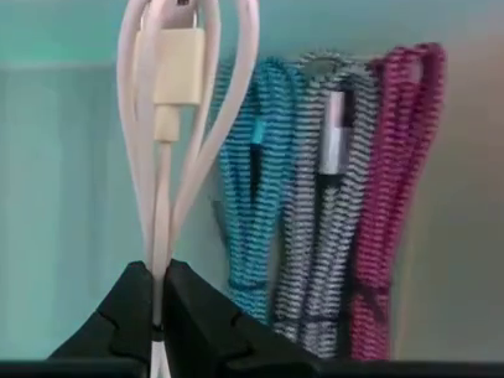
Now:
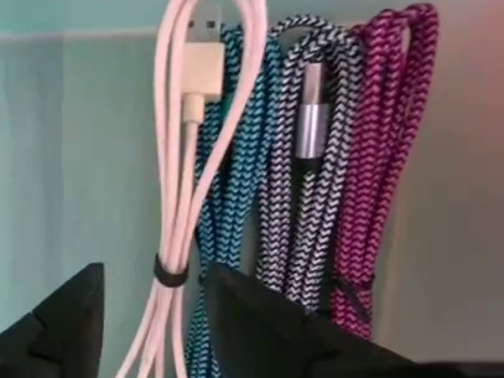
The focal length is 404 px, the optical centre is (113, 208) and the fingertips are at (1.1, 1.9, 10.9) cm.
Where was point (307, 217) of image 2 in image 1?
[328, 227]
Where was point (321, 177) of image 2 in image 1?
[341, 192]
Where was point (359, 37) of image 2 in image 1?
[376, 70]
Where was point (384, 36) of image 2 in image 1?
[397, 70]
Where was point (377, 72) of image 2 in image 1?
[392, 100]
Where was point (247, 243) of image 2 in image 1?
[274, 249]
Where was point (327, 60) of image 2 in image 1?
[349, 89]
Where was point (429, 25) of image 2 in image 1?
[437, 61]
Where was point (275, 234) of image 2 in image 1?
[298, 242]
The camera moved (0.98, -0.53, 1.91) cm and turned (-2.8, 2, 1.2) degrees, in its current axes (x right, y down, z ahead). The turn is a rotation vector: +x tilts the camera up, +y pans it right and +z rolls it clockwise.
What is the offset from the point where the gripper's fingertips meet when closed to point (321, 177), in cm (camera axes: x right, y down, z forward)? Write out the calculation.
Same point in image 1: (341, 192)
Lens distortion: small
With the camera's turn undone = (341, 192) rotated by (2.8, -2, -1.2) degrees = (323, 168)
Disparity in y = 168 - 177 = -9 px, too small to triangulate
Estimated depth ~ 12.3 cm
Right of the camera = (x - centre x) * depth / focal length = (321 - 113) * 12.3 / 404 = 6.3 cm
Down from the camera = (y - centre y) * depth / focal length = (177 - 208) * 12.3 / 404 = -0.9 cm
From the fingertips = (right, down, depth) - fingertips = (6.3, -0.9, 12.3) - (1.1, 1.9, 10.9) = (5.2, -2.8, 1.4) cm
Between the fingers? no
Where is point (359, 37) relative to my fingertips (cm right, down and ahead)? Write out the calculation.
Same point in image 1: (376, 70)
Lens distortion: small
With the camera's turn undone = (376, 70) rotated by (2.8, -2, -1.2) degrees = (358, 45)
Disparity in y = 45 - 37 = 8 px, too small to triangulate
Estimated depth ~ 11.5 cm
Right of the camera = (x - centre x) * depth / focal length = (359 - 113) * 11.5 / 404 = 7.0 cm
Down from the camera = (y - centre y) * depth / focal length = (37 - 208) * 11.5 / 404 = -4.9 cm
From the fingertips = (right, down, depth) - fingertips = (7.0, -4.9, 11.5) - (1.1, 1.9, 10.9) = (5.9, -6.8, 0.6) cm
Between the fingers? no
